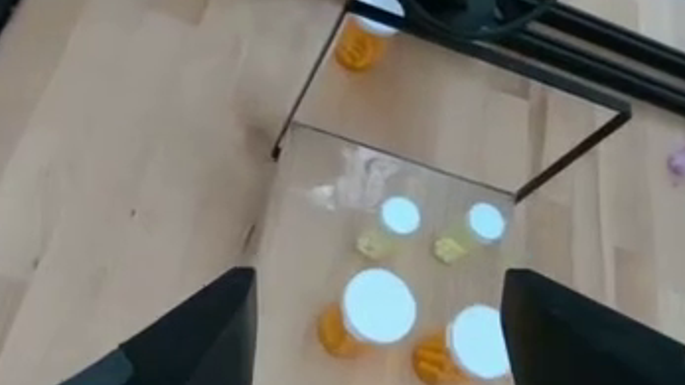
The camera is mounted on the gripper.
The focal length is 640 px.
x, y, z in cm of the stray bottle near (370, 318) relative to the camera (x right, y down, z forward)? (3.3, 7.1, 37.4)
